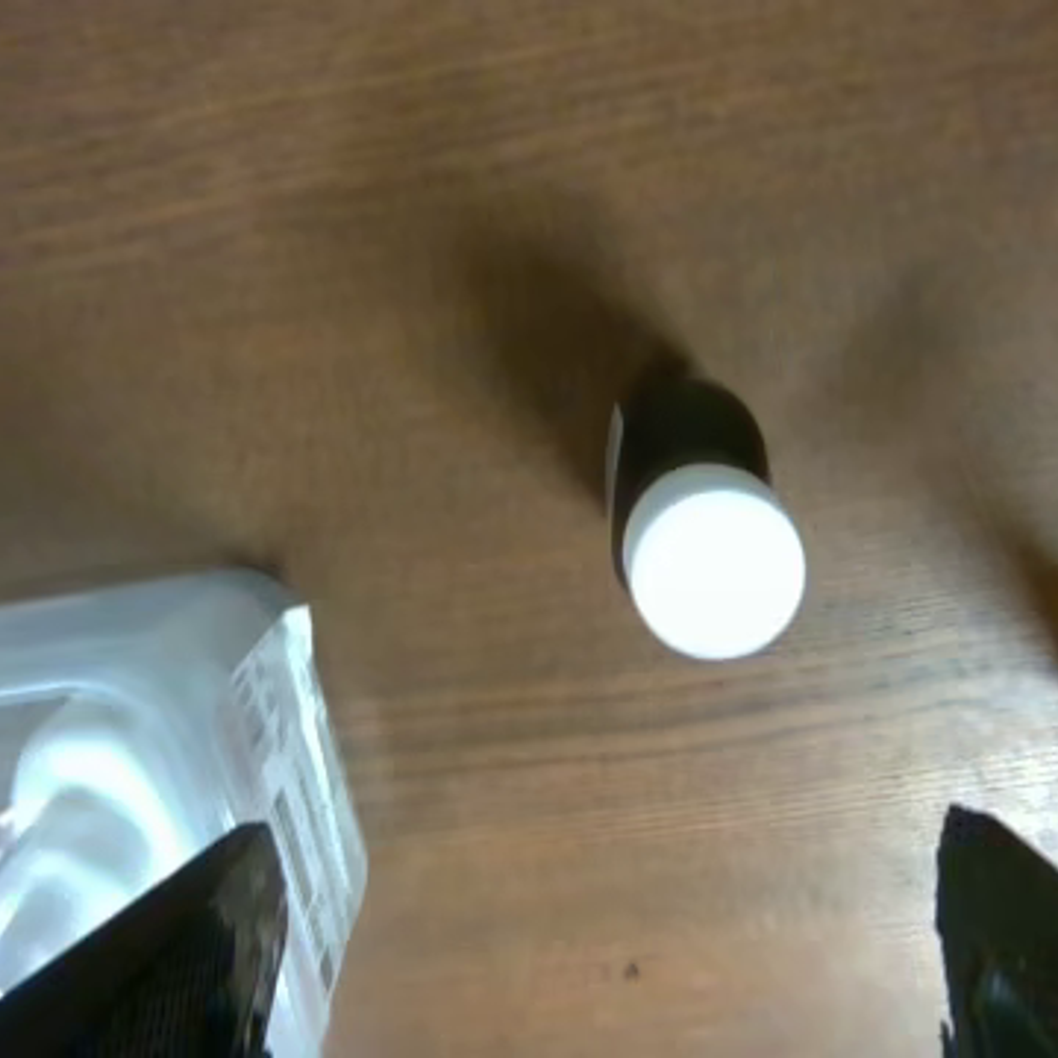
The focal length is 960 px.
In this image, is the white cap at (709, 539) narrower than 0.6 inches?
no
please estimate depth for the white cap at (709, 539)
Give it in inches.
6.4 inches
